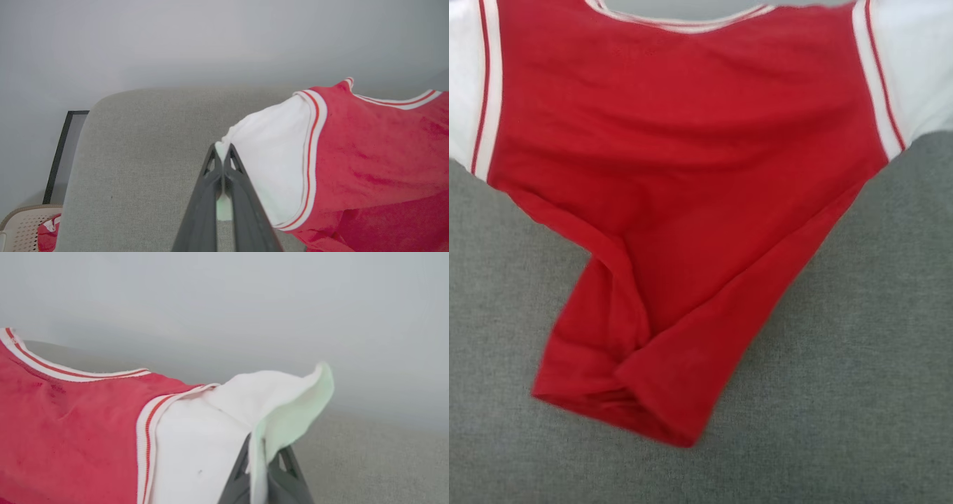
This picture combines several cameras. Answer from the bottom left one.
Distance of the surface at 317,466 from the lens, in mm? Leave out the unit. 300
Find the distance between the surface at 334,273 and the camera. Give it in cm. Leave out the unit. 34.0
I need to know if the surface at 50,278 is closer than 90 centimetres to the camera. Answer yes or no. Yes
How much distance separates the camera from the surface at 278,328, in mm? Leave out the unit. 446
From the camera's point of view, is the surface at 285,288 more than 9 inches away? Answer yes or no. Yes
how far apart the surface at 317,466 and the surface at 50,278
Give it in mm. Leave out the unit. 574
